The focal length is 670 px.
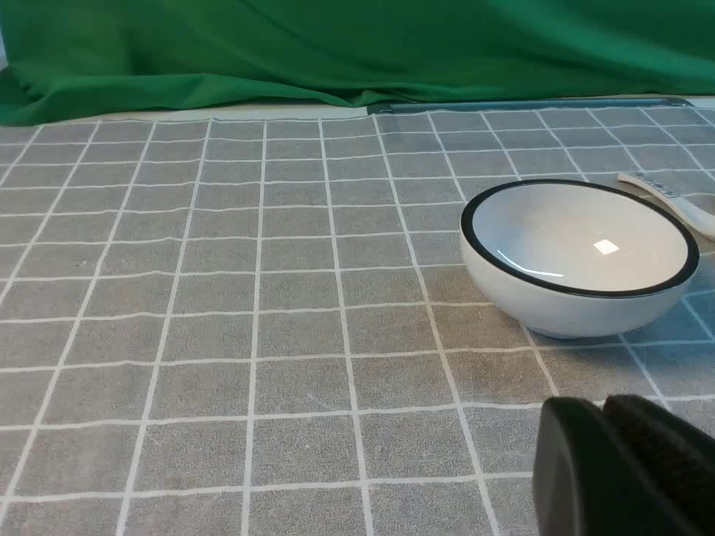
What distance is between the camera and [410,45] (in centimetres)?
61.0

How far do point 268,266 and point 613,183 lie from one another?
0.879 feet

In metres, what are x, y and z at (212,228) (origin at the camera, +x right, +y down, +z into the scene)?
(-0.096, -0.026, 0.442)

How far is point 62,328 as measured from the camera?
1.164ft

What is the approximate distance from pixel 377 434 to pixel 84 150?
1.230 feet

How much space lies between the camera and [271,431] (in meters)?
0.299

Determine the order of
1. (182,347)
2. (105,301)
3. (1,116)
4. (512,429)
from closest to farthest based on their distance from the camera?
(512,429) < (182,347) < (105,301) < (1,116)

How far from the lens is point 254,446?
29.1 cm

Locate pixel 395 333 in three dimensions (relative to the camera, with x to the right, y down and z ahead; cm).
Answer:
(2.0, 3.5, 35.7)

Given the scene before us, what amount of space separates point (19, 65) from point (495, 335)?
0.501 metres

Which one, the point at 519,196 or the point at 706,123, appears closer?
the point at 519,196

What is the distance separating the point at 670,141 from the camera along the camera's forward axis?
568mm

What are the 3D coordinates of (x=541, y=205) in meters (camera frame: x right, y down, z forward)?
(0.104, -0.035, 0.387)

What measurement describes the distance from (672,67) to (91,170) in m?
0.519

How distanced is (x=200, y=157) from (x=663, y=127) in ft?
1.288

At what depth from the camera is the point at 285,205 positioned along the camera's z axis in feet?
1.545

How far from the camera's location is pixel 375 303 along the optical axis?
0.379 meters

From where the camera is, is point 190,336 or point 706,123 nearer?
point 190,336

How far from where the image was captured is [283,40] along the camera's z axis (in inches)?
23.71

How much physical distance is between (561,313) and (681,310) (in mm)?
109

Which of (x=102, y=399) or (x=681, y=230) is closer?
(x=102, y=399)

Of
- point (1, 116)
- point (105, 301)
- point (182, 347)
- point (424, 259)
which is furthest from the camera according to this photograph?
point (1, 116)

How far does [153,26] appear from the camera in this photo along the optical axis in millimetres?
589
